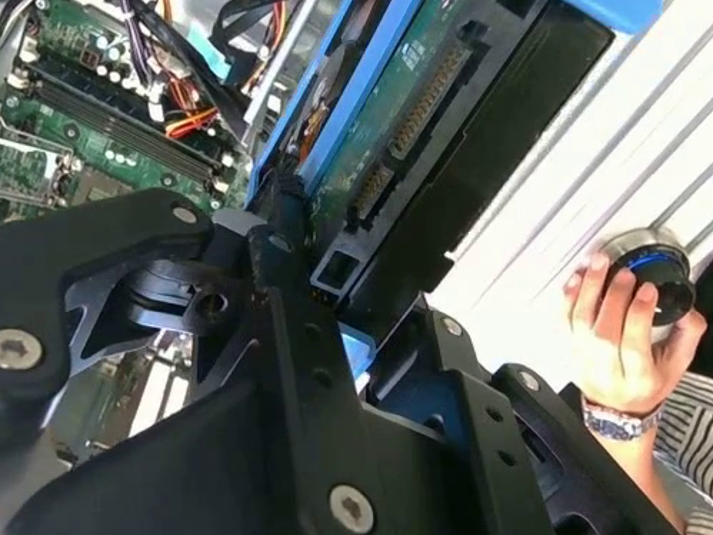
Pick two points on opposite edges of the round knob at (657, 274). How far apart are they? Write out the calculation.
Real span ~ 7.3 cm
Edges: (620, 235), (689, 308)
Apparent span = sqrt((689 - 620)**2 + (308 - 235)**2) = 100 px
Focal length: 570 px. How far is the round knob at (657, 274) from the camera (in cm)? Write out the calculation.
Depth = focal length * real span / apparent span = 570 * 7.3 / 100 = 41.6 cm
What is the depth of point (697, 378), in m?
0.709
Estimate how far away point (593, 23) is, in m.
0.099
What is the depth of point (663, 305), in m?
0.425
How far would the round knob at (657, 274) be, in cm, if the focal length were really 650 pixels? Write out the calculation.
Depth = focal length * real span / apparent span = 650 * 7.3 / 100 = 47.5 cm
